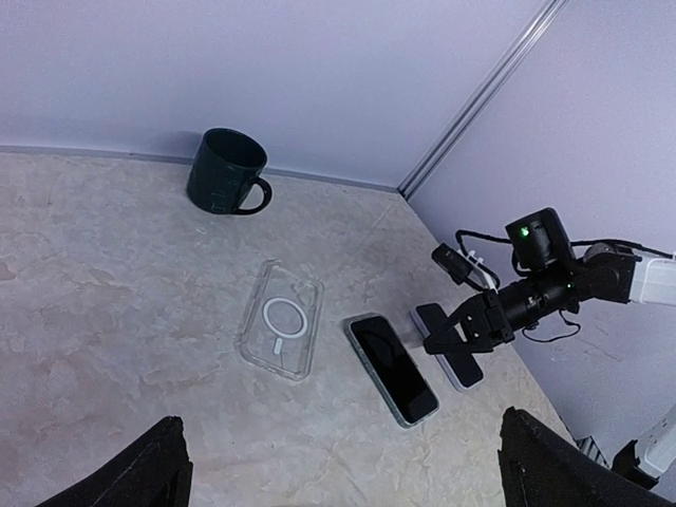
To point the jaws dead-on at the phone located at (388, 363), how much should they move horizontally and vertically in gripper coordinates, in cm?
6.1 right; 23.0 down
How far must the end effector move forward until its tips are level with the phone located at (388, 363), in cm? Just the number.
27.8
